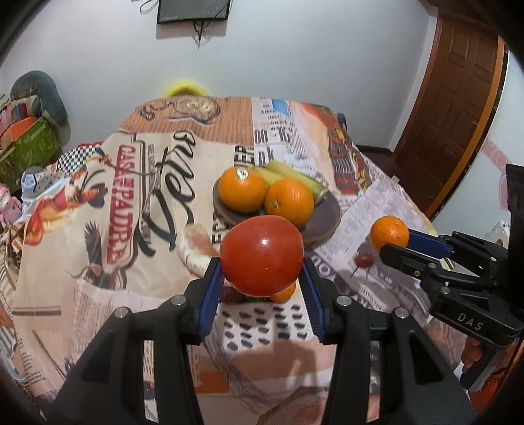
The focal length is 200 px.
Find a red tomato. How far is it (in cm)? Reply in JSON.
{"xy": [261, 254], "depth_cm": 9.8}
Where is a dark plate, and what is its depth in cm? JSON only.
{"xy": [324, 215], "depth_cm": 29.1}
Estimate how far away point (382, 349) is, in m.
0.06
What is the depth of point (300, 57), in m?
1.03
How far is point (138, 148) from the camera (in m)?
0.33
